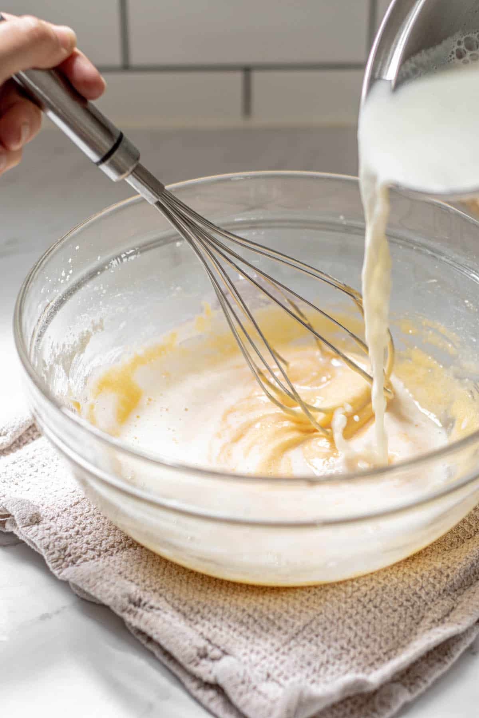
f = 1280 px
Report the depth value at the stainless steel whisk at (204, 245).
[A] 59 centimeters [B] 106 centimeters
A
